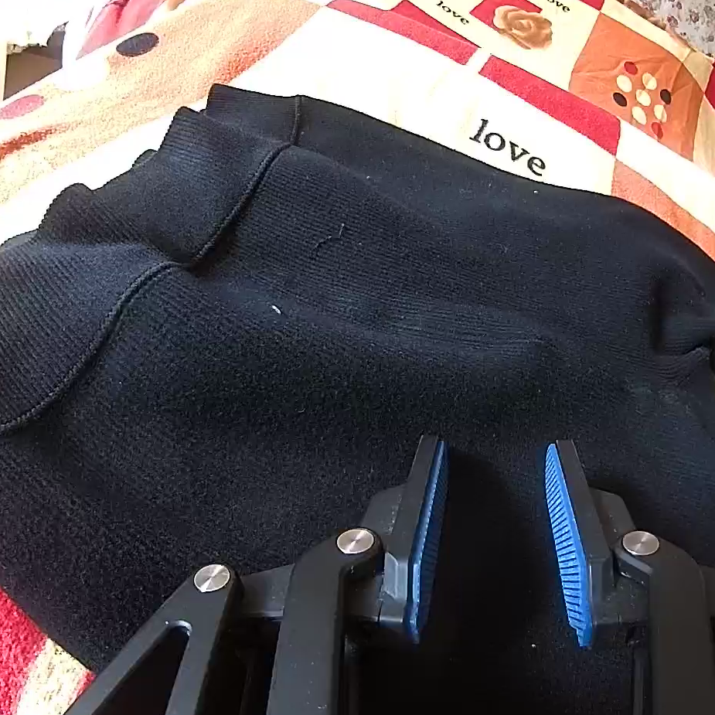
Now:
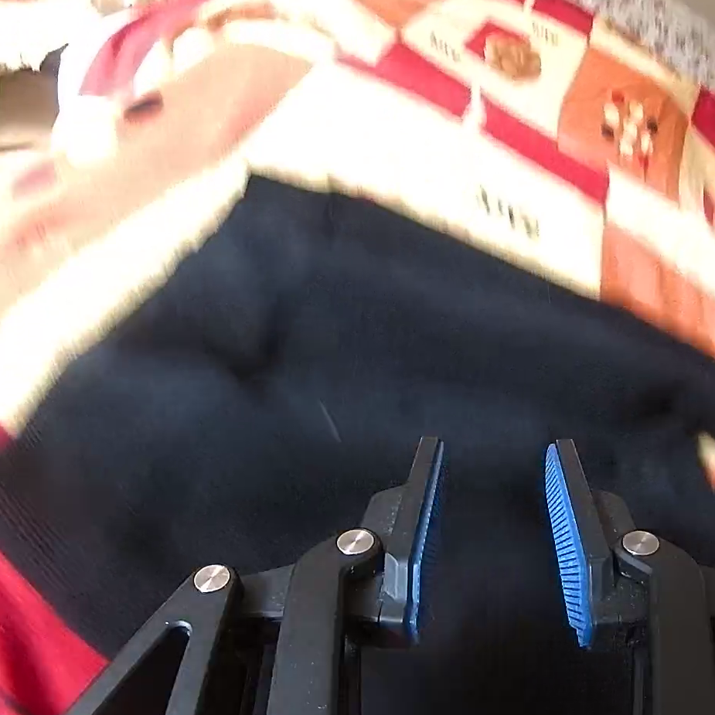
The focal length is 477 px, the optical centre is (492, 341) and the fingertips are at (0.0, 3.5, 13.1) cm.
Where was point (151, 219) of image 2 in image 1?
[137, 139]
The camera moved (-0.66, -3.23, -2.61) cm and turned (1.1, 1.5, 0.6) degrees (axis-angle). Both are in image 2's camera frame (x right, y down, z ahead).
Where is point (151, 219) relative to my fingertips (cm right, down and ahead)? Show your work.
Match in image 1: (137, 139)
Lens distortion: too large to triangulate
Depth ≈ 18.7 cm
Right of the camera ≈ -17.0 cm
Down from the camera ≈ -6.1 cm
Offset = (right, down, depth) − fingertips = (-17.0, -6.1, 18.7) − (0.0, 3.5, 13.1) = (-17.0, -9.6, 5.6) cm
Between the fingers? no
